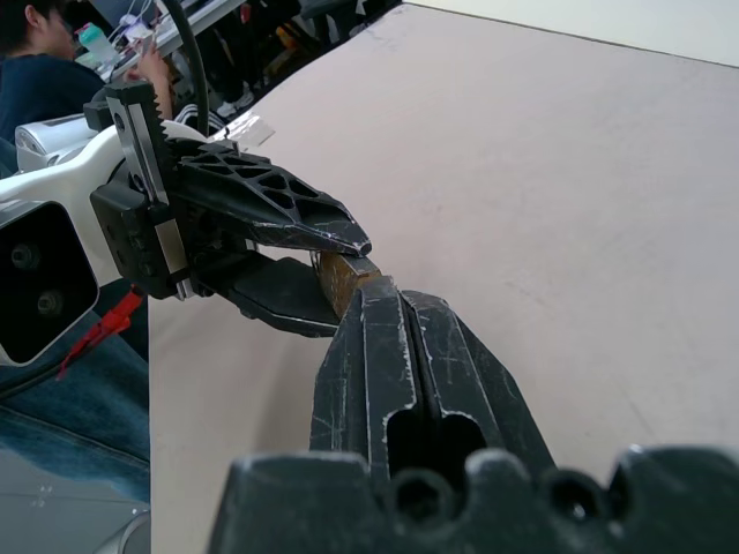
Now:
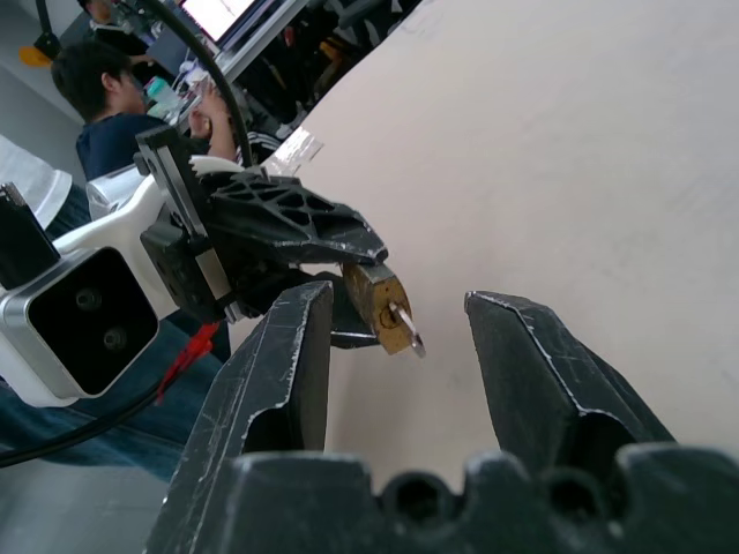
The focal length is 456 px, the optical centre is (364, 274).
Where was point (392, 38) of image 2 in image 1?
[356, 40]
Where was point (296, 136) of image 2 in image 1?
[245, 118]
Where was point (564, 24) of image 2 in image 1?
[523, 63]
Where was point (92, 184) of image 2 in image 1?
[26, 128]
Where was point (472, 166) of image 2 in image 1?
[425, 181]
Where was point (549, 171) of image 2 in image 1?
[497, 198]
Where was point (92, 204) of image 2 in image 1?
[24, 152]
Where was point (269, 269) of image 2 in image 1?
[225, 248]
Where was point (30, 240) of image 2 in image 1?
out of view
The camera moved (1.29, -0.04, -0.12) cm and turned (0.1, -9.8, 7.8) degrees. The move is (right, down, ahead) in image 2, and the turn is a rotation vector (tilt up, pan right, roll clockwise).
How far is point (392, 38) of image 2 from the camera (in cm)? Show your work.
In image 1: (356, 40)
Lens distortion: small
With the camera's turn undone = (356, 40) rotated by (-0.1, 9.8, -7.8) degrees = (402, 38)
Shift in x = 402 - 392 = 10 px
Pixels from centre = 402 - 364 = 38 px
Depth = (focal length × move right - pixels from centre × move ahead) / shift = (456 × 1.29 - 38 × (-0.12)) / 10 = (588.24 - (-4.56)) / 10 = 592.8 / 10 = 59.3 cm
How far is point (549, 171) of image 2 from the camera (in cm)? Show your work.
In image 1: (497, 198)
Lens distortion: small
With the camera's turn undone = (497, 198) rotated by (-0.1, 9.8, -7.8) degrees = (574, 170)
Shift in x = 574 - 549 = 25 px
Pixels from centre = 574 - 364 = 210 px
Depth = (focal length × move right - pixels from centre × move ahead) / shift = (456 × 1.29 - 210 × (-0.12)) / 25 = (588.24 - (-25.2)) / 25 = 613.44 / 25 = 24.5 cm
